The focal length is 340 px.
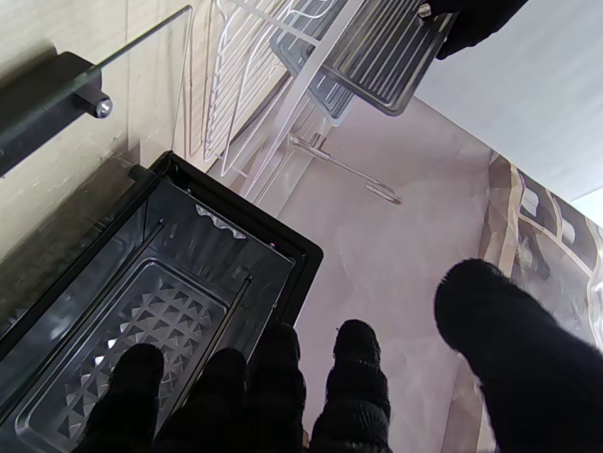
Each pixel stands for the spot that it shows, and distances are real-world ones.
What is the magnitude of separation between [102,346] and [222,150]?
12.92 inches

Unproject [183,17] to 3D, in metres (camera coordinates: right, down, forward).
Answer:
(-0.084, -0.150, 0.238)

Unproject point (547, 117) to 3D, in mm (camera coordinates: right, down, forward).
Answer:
(726, -323, 1064)

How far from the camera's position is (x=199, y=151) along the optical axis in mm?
452

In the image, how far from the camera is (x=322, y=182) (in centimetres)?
76.5

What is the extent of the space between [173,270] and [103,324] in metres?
0.098

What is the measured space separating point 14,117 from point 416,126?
94.0 centimetres

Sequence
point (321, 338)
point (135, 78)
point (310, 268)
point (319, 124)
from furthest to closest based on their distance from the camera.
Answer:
point (319, 124) > point (321, 338) > point (310, 268) > point (135, 78)

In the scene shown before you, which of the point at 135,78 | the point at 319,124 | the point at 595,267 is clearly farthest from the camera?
the point at 595,267

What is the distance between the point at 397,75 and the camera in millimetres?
450

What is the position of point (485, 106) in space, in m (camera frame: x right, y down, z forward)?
(0.538, -0.355, 1.047)

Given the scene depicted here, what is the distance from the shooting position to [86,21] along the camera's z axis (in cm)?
15.8

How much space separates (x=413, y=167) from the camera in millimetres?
871

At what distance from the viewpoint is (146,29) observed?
207 mm

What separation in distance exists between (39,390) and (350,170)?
67.5 cm

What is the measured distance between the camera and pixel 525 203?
968mm

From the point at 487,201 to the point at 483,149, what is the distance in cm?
17.1

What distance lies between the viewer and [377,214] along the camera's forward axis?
0.775 meters

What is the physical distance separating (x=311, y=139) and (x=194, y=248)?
50.5 cm

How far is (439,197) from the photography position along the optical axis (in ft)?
2.821

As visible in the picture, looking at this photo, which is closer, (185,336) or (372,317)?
(185,336)
